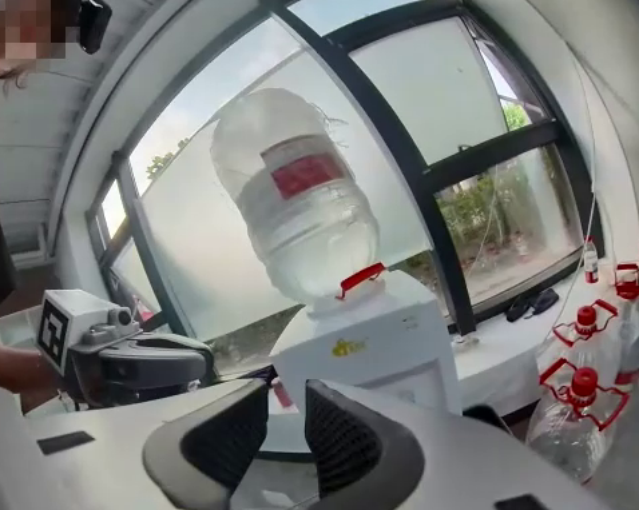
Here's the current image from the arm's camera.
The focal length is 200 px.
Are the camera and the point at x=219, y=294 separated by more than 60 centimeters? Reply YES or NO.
YES

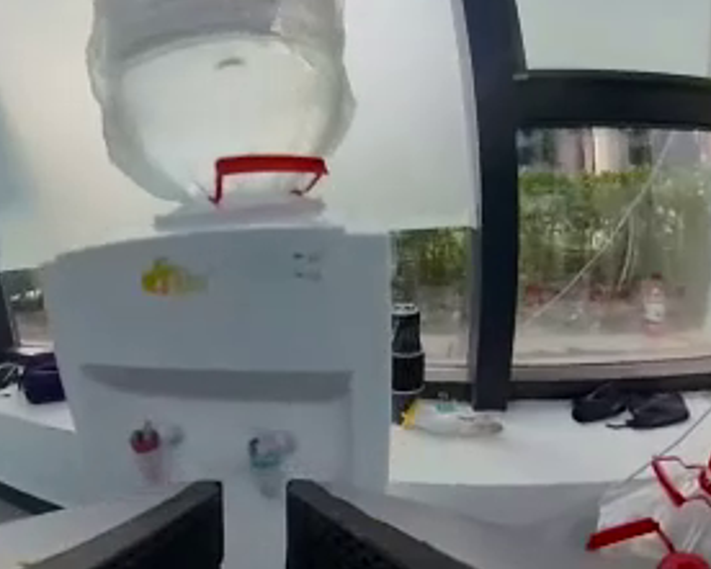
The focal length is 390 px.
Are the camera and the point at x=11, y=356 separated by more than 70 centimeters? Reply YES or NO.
YES

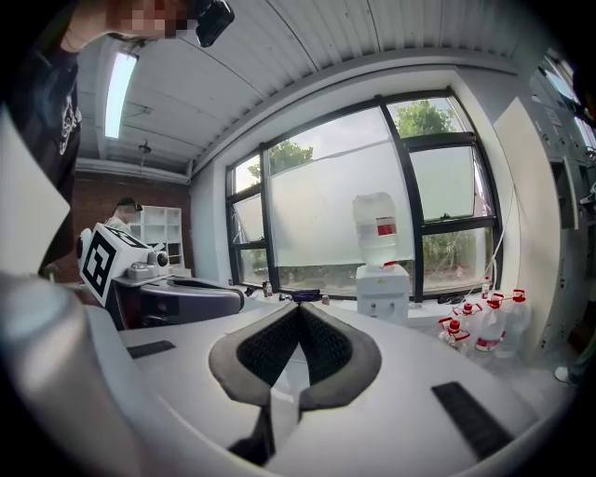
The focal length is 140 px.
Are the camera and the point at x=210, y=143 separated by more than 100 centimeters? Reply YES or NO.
YES

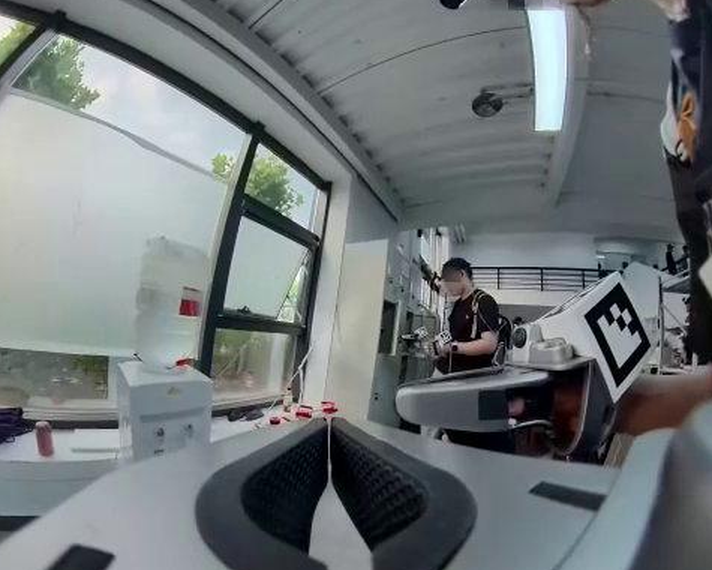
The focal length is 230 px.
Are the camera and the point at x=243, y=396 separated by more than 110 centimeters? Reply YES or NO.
YES

